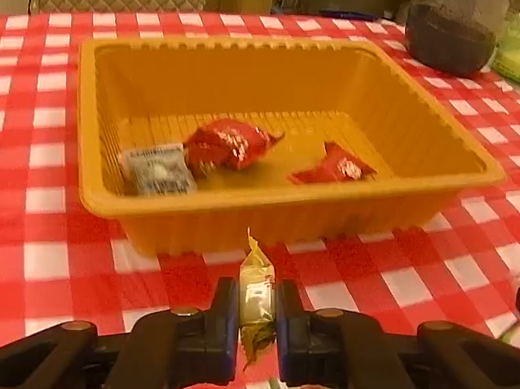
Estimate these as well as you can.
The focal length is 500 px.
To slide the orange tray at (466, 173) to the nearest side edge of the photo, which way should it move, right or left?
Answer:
right
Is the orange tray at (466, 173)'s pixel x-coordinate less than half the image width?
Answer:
no
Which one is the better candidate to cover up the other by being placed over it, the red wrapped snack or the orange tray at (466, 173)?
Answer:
the orange tray
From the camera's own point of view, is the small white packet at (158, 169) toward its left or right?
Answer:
left
